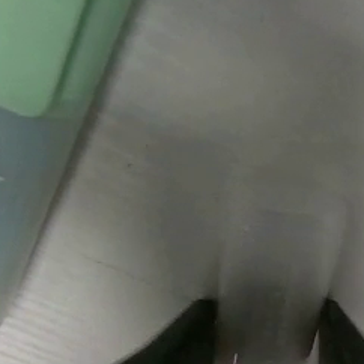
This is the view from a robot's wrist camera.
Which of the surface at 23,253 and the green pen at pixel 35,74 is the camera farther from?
surface at 23,253

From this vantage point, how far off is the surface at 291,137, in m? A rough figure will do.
0.12

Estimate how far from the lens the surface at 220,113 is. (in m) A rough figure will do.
0.12

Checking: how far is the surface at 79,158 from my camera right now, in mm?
127

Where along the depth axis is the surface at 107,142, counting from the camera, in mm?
124

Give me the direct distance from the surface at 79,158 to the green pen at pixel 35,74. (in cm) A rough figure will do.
3

